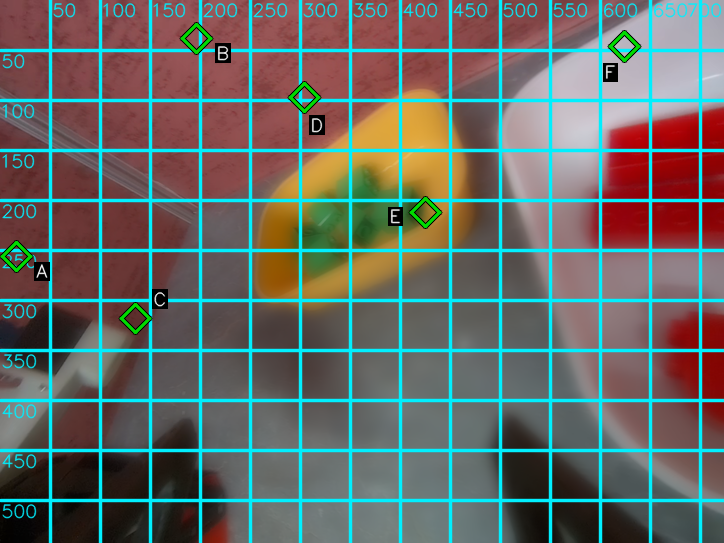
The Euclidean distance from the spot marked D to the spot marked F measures 0.356 meters.
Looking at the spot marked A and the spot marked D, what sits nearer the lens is the spot marked D.
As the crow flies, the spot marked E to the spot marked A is 0.715 meters.
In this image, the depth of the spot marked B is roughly 0.371 meters.
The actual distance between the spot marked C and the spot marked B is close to 0.557 meters.
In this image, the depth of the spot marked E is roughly 0.318 meters.
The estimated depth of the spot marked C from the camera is 0.652 meters.
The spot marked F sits 0.207 meters from the camera.
